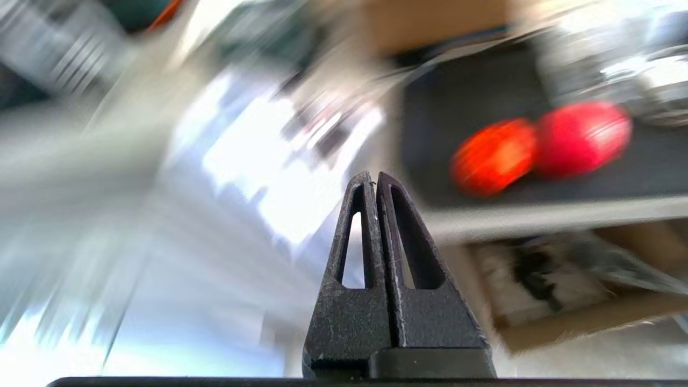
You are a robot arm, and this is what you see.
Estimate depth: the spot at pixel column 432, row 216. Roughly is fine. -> I'd say 50 cm.
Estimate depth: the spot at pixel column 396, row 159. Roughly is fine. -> I'd say 58 cm.
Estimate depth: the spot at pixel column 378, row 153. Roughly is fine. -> I'd say 60 cm.
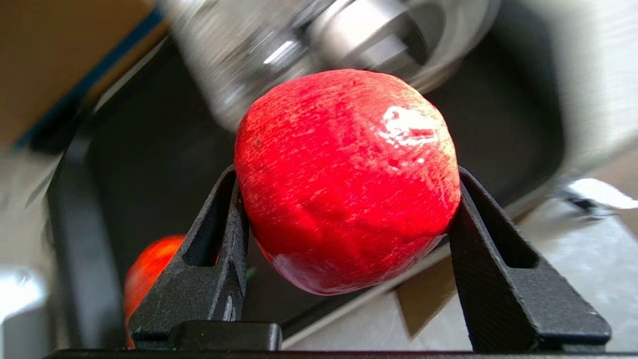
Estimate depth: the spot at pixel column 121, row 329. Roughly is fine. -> I'd say 32 cm.
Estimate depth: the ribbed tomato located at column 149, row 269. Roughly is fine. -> I'd say 26 cm.
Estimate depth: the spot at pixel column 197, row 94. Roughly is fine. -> I'd say 37 cm.
